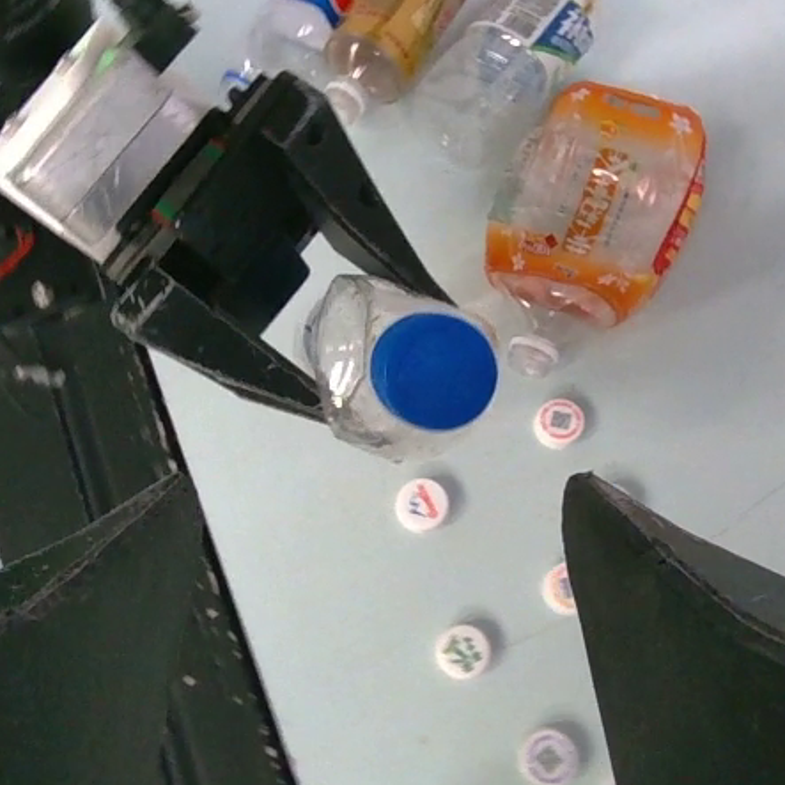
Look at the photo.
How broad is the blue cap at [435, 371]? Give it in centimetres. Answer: ~3.2cm
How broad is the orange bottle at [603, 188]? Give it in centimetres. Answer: ~11.4cm
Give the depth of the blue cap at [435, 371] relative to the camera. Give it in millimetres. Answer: ~189mm
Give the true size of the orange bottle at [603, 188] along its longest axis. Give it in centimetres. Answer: ~18.5cm
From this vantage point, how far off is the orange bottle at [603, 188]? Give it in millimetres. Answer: ~478mm
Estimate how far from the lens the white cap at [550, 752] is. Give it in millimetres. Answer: ~404mm
